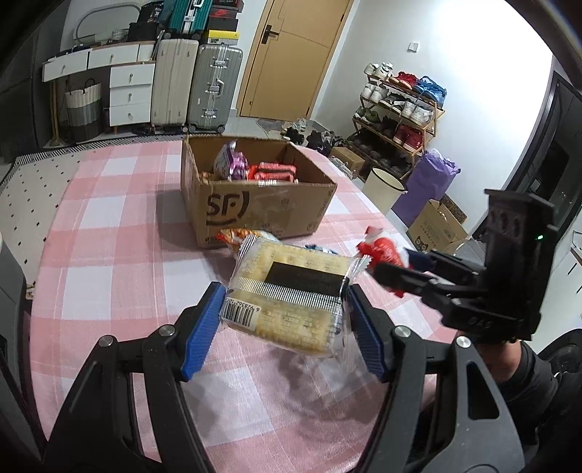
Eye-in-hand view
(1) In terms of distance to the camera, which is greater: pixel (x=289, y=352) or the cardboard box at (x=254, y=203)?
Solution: The cardboard box at (x=254, y=203)
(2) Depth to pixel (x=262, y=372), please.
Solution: Around 9.5 inches
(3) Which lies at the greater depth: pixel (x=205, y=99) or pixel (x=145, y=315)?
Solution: Pixel (x=205, y=99)
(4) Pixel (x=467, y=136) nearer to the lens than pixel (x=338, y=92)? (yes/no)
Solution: Yes
